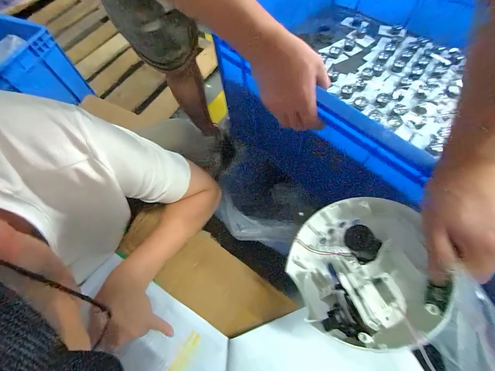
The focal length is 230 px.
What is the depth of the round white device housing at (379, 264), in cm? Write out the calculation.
Endpoints: (293, 282), (451, 282)
True span ≈ 18.7 cm
Span in pixels = 451 - 293 = 158 px
Distance = focal length * true span / span in pixels = 230 * 18.7 / 158 = 27.2 cm
